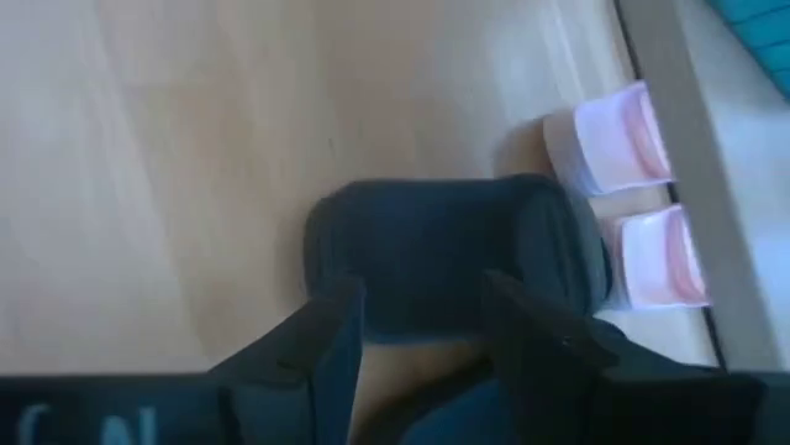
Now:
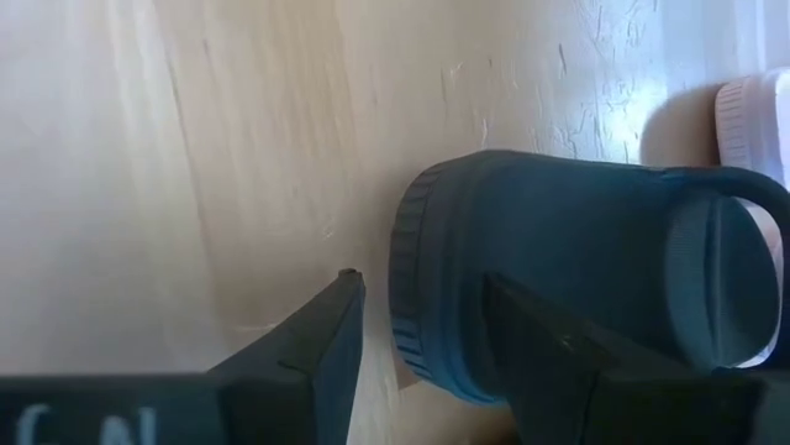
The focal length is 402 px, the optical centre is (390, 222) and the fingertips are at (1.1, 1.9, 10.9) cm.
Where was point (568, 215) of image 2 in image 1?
[423, 214]
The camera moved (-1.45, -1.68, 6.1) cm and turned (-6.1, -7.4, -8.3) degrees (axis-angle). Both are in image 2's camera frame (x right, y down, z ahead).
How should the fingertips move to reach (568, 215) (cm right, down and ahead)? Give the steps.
Same point in image 1: (423, 214)
Lens distortion: small
Without the rotation = (423, 214) rotated by (6.1, 7.4, 8.3) degrees = (480, 179)
Parallax in x = 480 − 568 = -88 px
Pixels from centre = 480 − 390 = 90 px
Depth = (focal length × move right − pixels from centre × move ahead) ÷ parallax = (402 × (-1.45) − 90 × 6.1) ÷ (-88) = (-582.9 − 549) ÷ (-88) = -1131.9 ÷ (-88) = 12.9 cm
Right of the camera = (x − centre x) × depth ÷ focal length = (568 − 390) × 12.9 ÷ 402 = 5.7 cm
Down from the camera = (y − centre y) × depth ÷ focal length = (215 − 222) × 12.9 ÷ 402 = -0.2 cm
From the fingertips = (right, down, depth) − fingertips = (5.7, -0.2, 12.9) − (1.1, 1.9, 10.9) = (4.6, -2.1, 2.0) cm
Between the fingers? no
